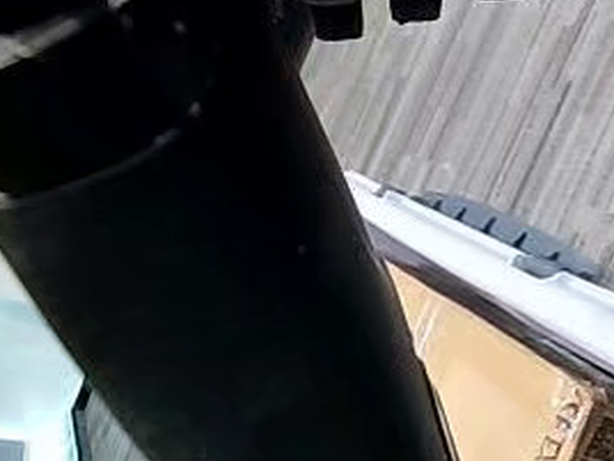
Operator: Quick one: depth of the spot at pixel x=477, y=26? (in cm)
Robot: 133.1
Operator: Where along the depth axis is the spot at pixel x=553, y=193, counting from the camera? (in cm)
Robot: 98.6
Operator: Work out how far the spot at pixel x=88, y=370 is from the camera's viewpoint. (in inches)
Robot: 3.1
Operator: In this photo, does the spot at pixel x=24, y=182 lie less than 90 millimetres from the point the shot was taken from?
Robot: yes
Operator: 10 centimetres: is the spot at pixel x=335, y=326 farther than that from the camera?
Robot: no
